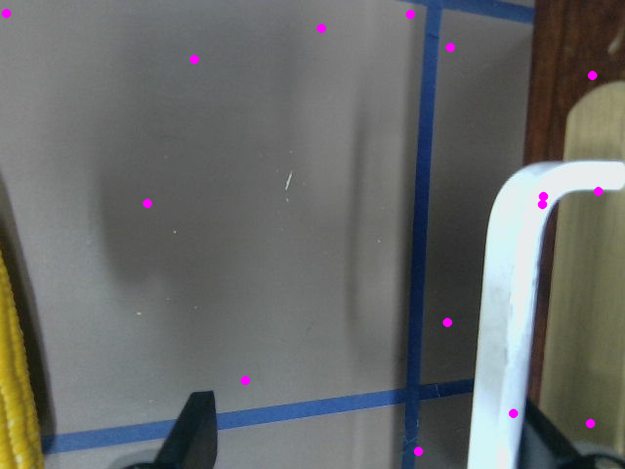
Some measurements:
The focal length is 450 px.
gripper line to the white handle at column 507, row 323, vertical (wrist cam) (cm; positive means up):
3.3
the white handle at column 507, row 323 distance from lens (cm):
13.8
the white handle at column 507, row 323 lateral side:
right
